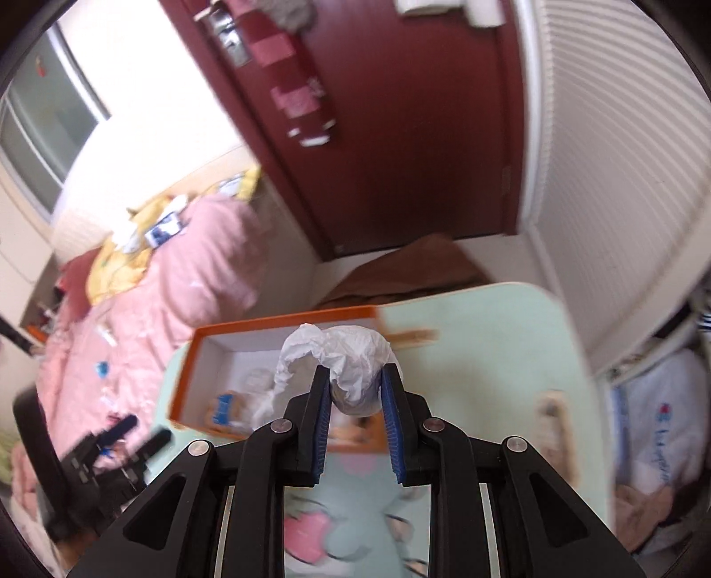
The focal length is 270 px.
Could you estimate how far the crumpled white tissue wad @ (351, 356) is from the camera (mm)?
The crumpled white tissue wad @ (351, 356) is at a depth of 112 mm.

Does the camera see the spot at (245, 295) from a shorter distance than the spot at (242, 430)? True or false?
False

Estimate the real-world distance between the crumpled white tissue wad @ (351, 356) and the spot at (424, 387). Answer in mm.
The crumpled white tissue wad @ (351, 356) and the spot at (424, 387) sit about 170 mm from each other.

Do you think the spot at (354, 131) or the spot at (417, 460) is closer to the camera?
Between the spot at (354, 131) and the spot at (417, 460), the lens is nearest to the spot at (417, 460).

